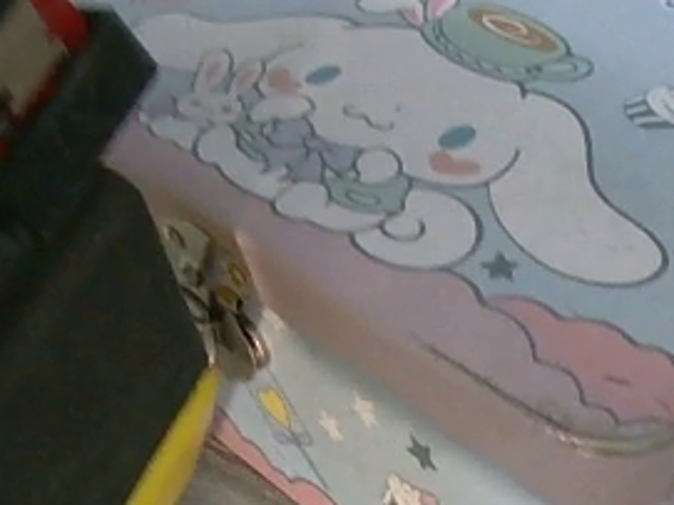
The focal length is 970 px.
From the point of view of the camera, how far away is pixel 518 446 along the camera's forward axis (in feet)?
0.434

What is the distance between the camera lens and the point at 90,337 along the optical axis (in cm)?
12.7

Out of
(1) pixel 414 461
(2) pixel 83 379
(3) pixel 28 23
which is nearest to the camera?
(3) pixel 28 23

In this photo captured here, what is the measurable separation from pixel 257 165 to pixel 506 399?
2.70 inches

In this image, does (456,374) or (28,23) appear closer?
(28,23)

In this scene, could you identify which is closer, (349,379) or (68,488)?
(68,488)

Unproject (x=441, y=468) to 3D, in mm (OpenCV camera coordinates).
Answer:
(17, 35, 153)

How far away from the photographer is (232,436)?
8.27 inches

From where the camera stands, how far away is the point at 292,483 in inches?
7.92

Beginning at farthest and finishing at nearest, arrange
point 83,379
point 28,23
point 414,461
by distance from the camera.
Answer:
1. point 414,461
2. point 83,379
3. point 28,23

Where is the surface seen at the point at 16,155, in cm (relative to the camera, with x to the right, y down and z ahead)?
(-3.2, -0.9, 9.9)

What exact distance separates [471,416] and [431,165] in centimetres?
5.2

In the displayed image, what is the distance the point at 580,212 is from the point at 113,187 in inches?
2.98

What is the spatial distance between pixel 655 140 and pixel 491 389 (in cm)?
6.7

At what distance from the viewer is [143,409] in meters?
0.137

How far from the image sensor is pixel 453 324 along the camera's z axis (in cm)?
14.2

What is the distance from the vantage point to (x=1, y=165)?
0.323ft

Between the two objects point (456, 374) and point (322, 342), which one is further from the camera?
point (322, 342)

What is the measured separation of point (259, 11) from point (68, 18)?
0.121m

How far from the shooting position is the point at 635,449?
4.85 inches

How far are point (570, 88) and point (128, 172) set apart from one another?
3.32 inches

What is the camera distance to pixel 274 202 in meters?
0.168

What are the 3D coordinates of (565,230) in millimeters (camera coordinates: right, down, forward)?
(37, -3, 156)
